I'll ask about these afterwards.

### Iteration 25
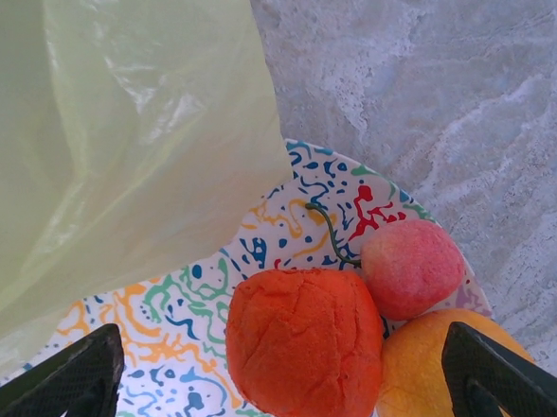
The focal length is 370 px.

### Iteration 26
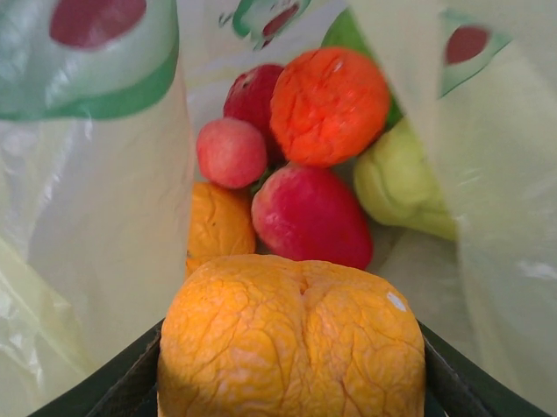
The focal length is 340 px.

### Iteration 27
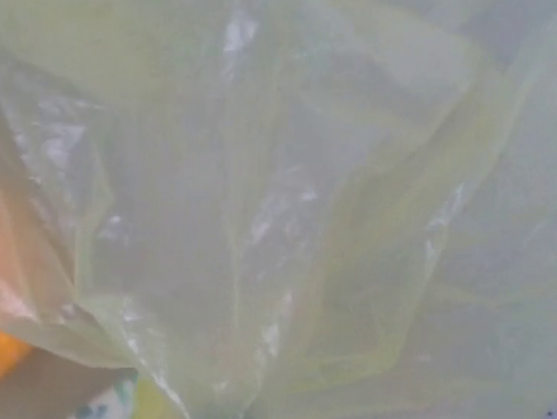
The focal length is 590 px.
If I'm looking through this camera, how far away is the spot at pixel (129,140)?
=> 166 mm or so.
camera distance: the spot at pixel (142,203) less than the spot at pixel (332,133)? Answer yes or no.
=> Yes.
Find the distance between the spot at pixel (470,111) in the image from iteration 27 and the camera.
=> About 197 mm.
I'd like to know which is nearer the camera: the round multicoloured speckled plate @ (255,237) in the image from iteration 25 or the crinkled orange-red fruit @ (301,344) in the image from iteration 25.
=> The crinkled orange-red fruit sits closer.
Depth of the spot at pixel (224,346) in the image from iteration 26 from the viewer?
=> It's 65 mm away.
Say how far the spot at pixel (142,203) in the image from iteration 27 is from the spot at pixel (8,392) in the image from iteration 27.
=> About 75 mm.
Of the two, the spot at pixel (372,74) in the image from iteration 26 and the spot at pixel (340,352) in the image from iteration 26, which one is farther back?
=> Farther: the spot at pixel (372,74) in the image from iteration 26
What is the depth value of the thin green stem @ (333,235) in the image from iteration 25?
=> Looks like 170 mm.
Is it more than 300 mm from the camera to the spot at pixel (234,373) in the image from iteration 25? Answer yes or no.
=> No.
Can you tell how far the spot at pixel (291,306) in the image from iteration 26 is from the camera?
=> Roughly 70 mm from the viewpoint.
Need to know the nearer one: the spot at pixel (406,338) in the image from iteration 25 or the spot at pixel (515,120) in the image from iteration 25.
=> It looks like the spot at pixel (406,338) in the image from iteration 25 is nearer.
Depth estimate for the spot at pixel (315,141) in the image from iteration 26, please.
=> About 167 mm.
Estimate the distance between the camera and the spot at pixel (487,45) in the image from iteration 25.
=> Maybe 197 mm.
